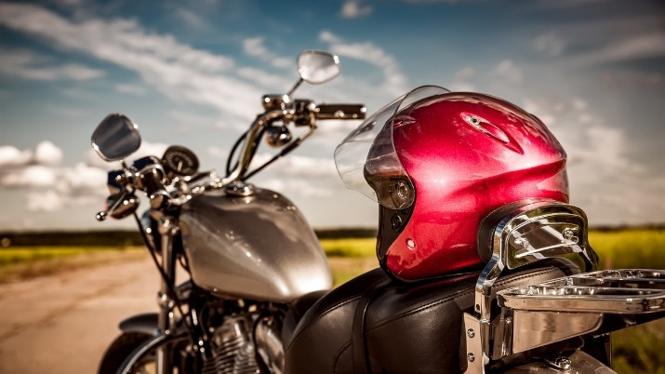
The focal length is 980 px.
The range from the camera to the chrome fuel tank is 1.98 m.
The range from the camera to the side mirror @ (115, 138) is 2.13 m.
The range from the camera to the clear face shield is 1.58 m.
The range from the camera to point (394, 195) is 1.55 m.
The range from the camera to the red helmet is 1.50 m.
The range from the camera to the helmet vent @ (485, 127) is 1.52 m.
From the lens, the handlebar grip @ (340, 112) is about 2.31 m away.
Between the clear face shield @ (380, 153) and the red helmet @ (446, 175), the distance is 0.13 m.
